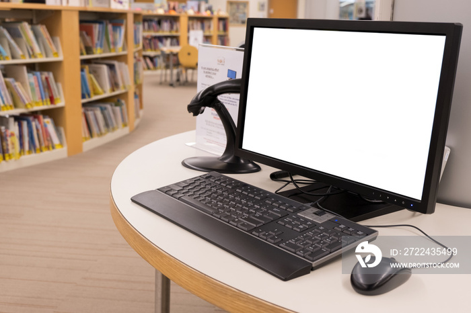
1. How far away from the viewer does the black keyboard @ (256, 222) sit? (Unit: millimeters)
1292 mm
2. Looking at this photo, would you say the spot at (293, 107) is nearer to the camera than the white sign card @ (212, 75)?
yes
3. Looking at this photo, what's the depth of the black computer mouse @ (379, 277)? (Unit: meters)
1.109 m
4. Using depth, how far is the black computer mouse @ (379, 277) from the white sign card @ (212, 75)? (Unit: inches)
34.4 in
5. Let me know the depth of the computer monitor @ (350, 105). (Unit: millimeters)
1351 mm
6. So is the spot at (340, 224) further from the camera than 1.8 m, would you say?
no
